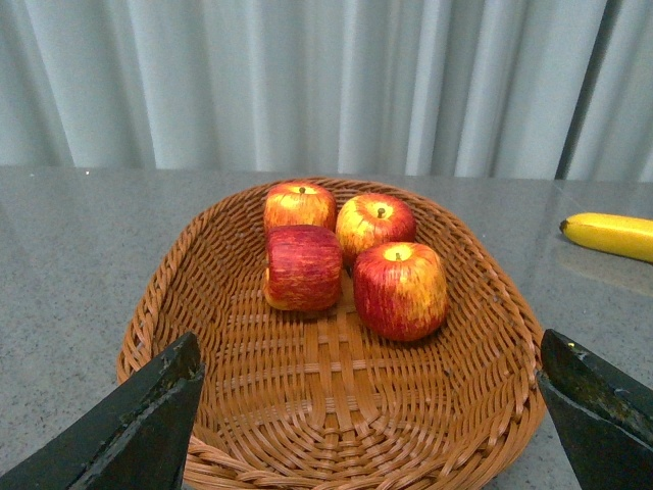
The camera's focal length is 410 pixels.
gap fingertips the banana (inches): 17.4
